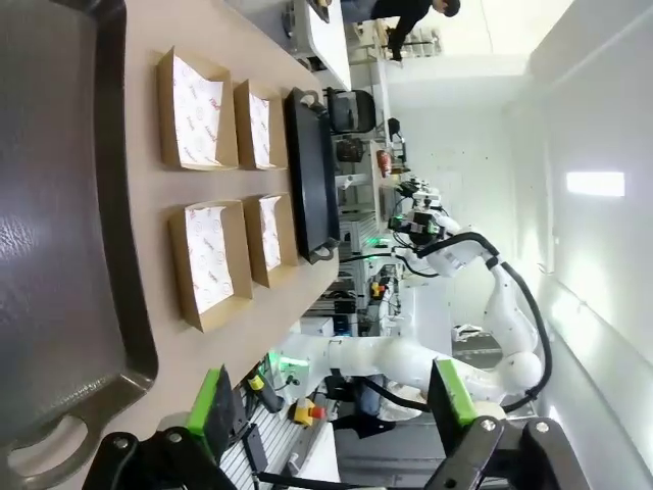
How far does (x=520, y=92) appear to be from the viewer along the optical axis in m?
3.558

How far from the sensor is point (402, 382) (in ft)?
2.942

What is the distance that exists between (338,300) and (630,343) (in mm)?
2289

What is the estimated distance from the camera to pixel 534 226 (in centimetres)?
399.9

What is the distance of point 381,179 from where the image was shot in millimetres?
2718

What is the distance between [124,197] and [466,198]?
440.1cm

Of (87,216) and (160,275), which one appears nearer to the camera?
(87,216)

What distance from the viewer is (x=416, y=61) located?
3.713m

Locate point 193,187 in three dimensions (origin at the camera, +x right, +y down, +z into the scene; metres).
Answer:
(-0.166, -0.079, 0.440)

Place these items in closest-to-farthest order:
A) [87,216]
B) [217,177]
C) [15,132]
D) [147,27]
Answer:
[15,132]
[87,216]
[147,27]
[217,177]

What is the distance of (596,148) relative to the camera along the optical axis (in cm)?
242.5

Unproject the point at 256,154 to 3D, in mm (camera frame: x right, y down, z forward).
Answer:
(-116, -160, 598)

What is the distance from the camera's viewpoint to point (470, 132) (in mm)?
3925

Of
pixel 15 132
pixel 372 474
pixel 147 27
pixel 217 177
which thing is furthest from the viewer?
pixel 372 474

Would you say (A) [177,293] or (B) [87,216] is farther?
(A) [177,293]

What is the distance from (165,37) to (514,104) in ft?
14.076

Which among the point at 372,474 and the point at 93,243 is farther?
the point at 372,474

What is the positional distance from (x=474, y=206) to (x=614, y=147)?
2148mm

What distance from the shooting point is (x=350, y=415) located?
3468mm

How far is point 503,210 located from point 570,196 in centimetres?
117.3

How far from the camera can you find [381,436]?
12.188 feet

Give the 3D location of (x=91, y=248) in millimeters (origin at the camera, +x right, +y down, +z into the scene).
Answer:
(-206, -2, 280)

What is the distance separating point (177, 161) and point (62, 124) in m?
0.143
